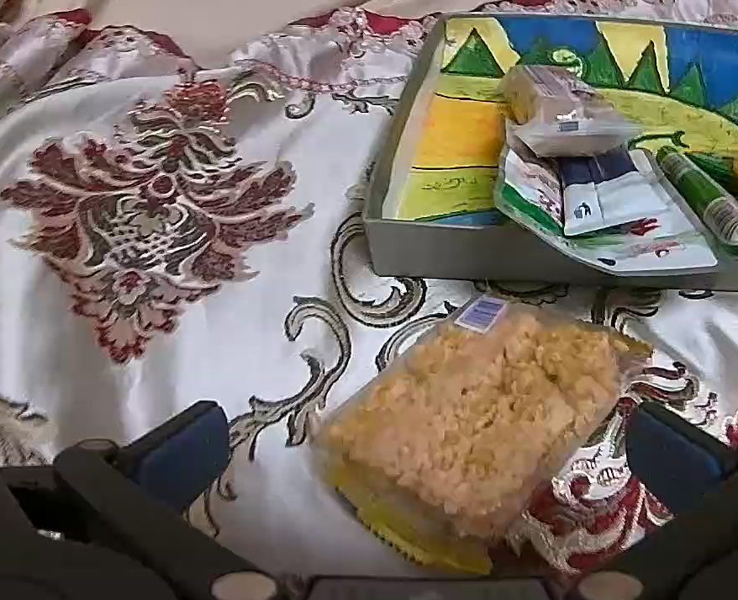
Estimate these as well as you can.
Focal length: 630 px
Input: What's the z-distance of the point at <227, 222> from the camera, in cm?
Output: 32.5 centimeters.
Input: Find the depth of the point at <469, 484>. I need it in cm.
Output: 18.3 centimeters.
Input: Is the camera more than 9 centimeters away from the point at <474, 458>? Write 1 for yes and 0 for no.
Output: 1
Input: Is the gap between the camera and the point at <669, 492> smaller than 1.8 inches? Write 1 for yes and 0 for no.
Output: 0
